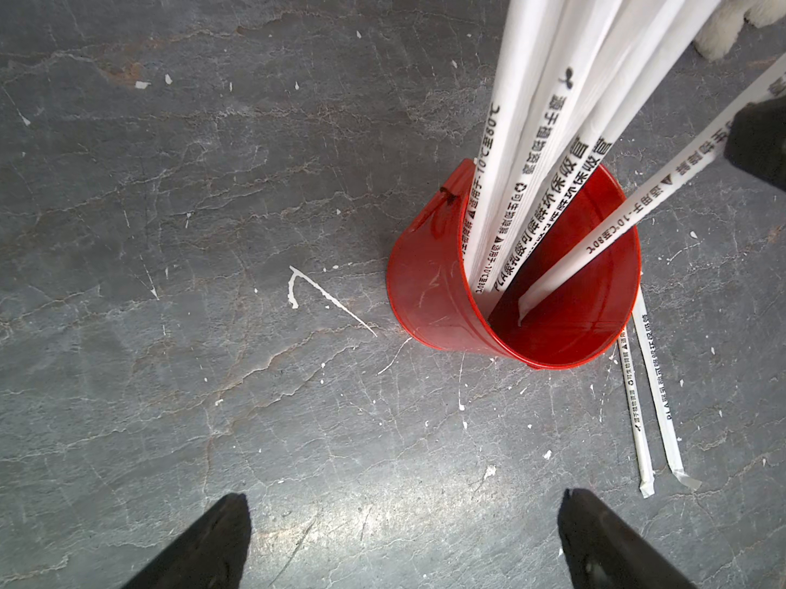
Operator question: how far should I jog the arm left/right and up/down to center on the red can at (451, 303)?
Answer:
The sideways and vertical offset from the gripper's axis to the red can at (451, 303) is 0.8 inches to the right and 0.6 inches up.
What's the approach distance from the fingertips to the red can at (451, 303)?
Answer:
The red can at (451, 303) lies ahead of the gripper tips, along the gripper axis, by 3.5 inches.
